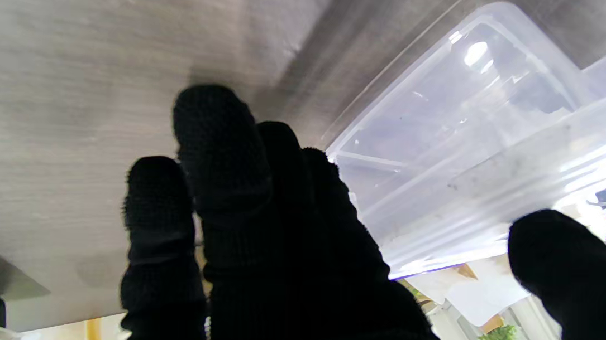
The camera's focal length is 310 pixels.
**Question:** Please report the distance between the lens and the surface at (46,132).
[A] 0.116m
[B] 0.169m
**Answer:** A

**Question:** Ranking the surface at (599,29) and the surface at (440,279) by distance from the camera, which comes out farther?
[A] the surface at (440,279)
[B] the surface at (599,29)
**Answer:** A

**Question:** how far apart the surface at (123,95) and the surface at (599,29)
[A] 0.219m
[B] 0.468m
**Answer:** A

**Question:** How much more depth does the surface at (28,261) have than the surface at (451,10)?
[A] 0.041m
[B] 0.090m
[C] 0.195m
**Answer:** B

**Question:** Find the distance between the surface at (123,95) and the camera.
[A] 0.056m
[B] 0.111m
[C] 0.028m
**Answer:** B

